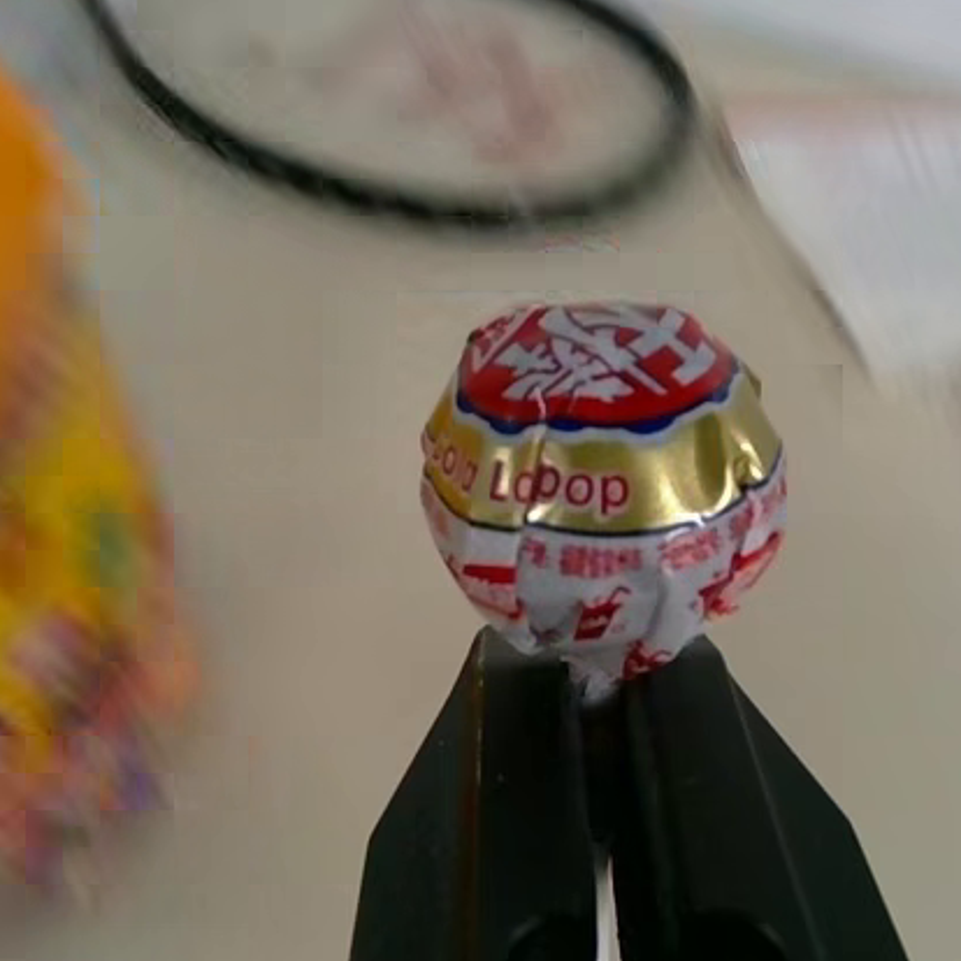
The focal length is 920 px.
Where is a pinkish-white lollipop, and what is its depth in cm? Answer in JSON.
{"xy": [602, 493], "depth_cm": 6.7}
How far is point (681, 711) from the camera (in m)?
0.072
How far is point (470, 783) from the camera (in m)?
0.066
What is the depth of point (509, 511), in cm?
6.9
